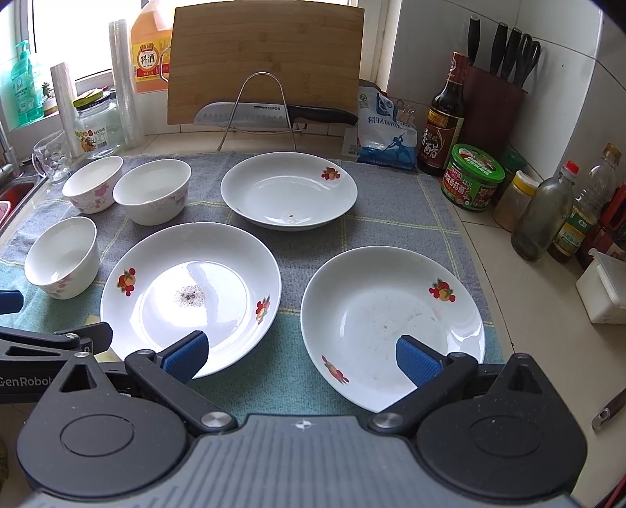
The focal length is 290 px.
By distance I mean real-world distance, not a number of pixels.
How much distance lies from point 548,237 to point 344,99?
1.384 ft

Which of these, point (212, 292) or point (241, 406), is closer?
point (241, 406)

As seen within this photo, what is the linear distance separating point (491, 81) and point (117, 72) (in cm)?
70.8

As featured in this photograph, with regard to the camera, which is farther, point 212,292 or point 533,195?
point 533,195

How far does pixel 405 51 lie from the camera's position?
1.397 ft

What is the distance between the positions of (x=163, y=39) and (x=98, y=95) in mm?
179

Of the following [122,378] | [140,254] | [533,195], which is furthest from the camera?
[533,195]

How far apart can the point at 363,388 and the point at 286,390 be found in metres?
0.066

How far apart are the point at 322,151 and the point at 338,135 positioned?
0.096 metres

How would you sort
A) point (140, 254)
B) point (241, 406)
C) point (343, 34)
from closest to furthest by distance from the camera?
point (241, 406)
point (140, 254)
point (343, 34)

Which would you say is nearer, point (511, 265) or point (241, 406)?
point (241, 406)

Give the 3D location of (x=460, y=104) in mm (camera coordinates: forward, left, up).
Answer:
(398, -277, 287)

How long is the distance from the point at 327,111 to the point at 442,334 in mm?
406

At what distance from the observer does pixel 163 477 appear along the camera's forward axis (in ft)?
0.118

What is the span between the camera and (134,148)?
0.528m

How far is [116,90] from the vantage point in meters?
0.426

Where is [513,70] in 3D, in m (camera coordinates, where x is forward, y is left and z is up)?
(0.355, -0.412, 0.386)

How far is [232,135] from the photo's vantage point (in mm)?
554

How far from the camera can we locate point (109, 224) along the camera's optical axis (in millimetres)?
357

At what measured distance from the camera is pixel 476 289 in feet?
1.057

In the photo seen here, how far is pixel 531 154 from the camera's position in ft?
1.234

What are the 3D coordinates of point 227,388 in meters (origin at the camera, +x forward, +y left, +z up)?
(0.232, 0.064, -0.105)

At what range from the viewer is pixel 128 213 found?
1.060ft
